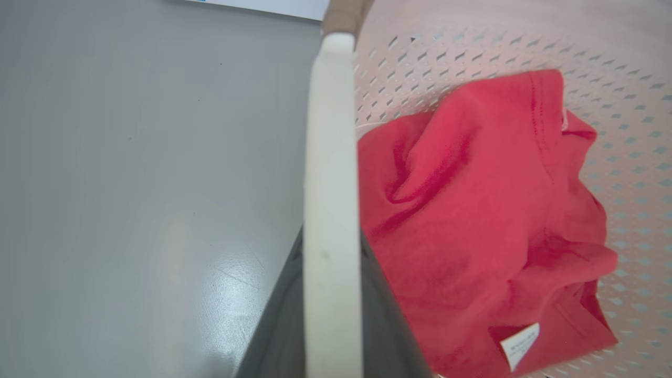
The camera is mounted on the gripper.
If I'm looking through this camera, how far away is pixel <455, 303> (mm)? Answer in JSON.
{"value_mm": 136}
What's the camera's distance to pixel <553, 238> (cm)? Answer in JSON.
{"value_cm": 15.6}
